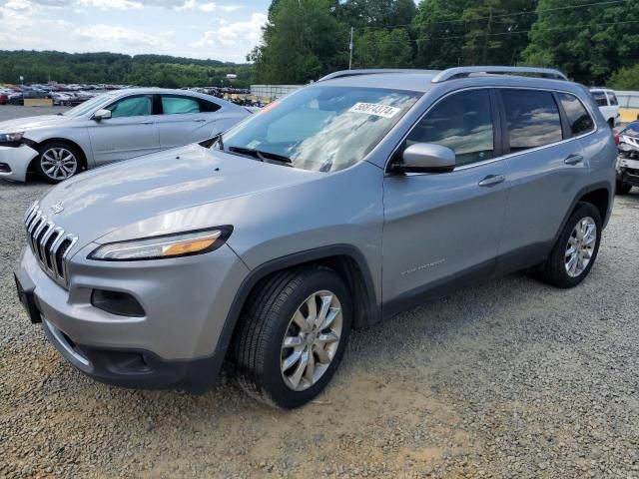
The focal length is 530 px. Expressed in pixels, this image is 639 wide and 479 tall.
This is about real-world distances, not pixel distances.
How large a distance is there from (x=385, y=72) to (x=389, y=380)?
2207 millimetres

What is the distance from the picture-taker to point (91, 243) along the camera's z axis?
2320 millimetres

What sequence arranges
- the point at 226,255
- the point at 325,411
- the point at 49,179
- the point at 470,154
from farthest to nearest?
the point at 49,179, the point at 470,154, the point at 325,411, the point at 226,255

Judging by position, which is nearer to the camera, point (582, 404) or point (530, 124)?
point (582, 404)

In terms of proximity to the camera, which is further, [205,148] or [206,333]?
[205,148]

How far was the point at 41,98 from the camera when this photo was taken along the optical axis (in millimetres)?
46031

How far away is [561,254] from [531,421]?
203 centimetres

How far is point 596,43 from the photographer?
62.0 m

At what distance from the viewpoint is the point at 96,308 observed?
2301 millimetres

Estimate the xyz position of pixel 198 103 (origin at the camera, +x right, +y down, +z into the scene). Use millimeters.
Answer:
(-2093, -2352, 9117)

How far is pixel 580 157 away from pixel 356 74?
193cm

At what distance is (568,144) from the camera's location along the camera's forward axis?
4.21m

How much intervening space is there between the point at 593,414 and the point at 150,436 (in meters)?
2.33

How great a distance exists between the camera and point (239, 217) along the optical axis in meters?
2.41

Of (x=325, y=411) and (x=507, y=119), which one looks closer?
(x=325, y=411)

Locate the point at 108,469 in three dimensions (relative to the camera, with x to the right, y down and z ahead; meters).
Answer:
(-0.94, 1.03, 2.36)

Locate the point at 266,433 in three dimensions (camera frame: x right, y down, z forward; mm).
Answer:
(-266, 966, 2629)

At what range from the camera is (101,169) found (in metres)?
3.36

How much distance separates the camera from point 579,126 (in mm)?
4383

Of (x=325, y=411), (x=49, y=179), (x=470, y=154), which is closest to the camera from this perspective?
(x=325, y=411)

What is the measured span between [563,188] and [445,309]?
4.39 ft

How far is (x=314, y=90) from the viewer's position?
3814mm

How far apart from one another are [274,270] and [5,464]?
146 centimetres
